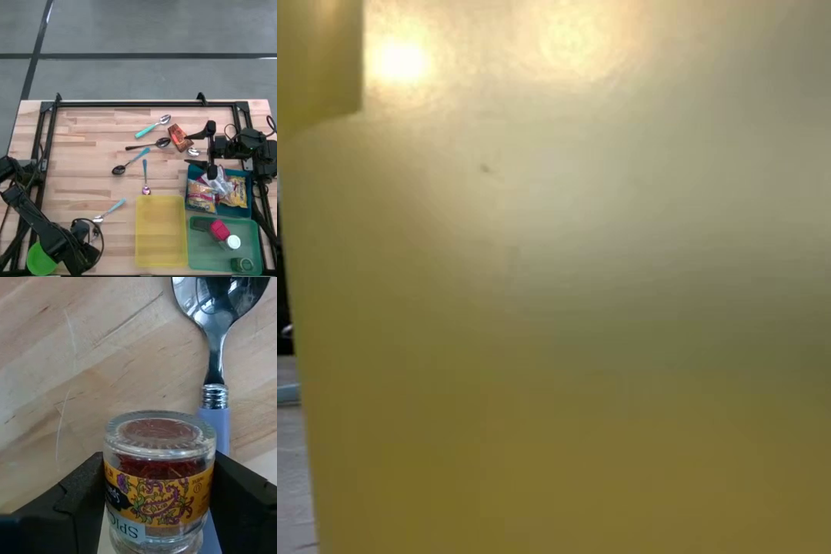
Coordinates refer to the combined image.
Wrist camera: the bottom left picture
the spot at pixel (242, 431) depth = 12.0 centimetres
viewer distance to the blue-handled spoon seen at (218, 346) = 10.2 centimetres
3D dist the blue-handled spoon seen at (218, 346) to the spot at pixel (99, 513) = 7.9 centimetres
